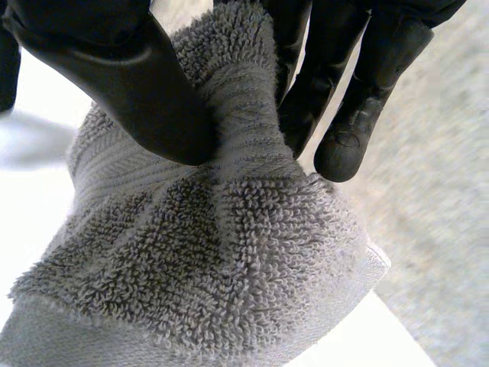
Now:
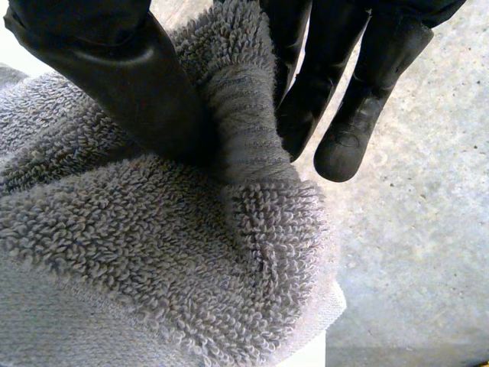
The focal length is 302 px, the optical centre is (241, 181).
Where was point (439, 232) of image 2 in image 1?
out of view
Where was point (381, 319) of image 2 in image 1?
out of view
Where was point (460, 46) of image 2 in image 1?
out of view
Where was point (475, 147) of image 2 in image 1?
out of view
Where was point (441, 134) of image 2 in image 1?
out of view
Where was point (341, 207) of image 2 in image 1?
[473, 351]
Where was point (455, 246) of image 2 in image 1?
out of view
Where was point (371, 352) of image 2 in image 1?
out of view
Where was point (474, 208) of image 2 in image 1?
out of view
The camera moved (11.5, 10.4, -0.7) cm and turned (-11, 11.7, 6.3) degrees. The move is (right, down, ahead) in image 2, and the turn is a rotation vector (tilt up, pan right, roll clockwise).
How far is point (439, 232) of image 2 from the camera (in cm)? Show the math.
Match in image 1: out of view, so can't triangulate
Depth by eye ≈ 71.4 cm
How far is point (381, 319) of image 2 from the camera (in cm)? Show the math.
Match in image 1: out of view, so can't triangulate
Depth by eye ≈ 83.0 cm
